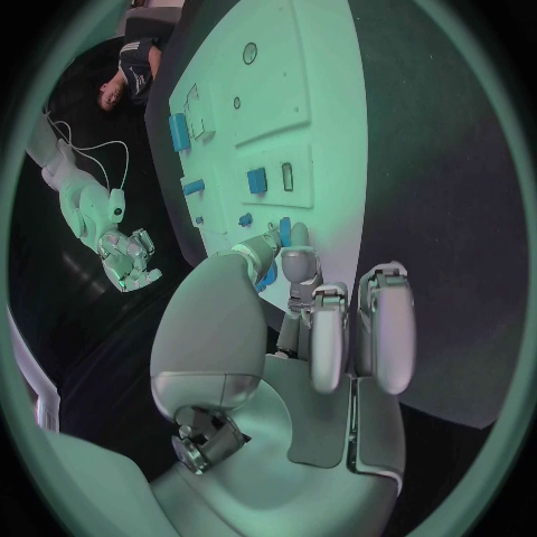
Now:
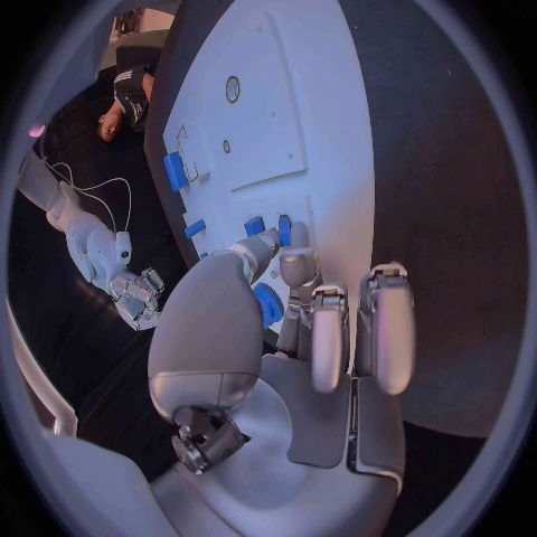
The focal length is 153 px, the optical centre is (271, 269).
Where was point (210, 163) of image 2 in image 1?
[217, 122]
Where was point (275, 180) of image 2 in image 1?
[280, 133]
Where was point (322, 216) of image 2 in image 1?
[322, 165]
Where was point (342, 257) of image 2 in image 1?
[339, 206]
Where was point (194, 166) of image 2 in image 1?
[201, 122]
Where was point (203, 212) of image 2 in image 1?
[203, 172]
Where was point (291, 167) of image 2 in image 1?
[297, 119]
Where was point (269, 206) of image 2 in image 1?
[272, 157]
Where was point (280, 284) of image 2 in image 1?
hidden
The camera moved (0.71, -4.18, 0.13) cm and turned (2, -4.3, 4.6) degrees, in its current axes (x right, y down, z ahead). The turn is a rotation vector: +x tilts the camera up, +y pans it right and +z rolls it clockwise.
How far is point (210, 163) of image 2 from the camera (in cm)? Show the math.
Match in image 1: (217, 122)
Lens distortion: too large to triangulate
Depth by eye ≈ 19.2 cm
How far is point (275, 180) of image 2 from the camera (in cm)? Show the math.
Match in image 1: (280, 133)
Lens distortion: too large to triangulate
Depth by eye ≈ 14.0 cm
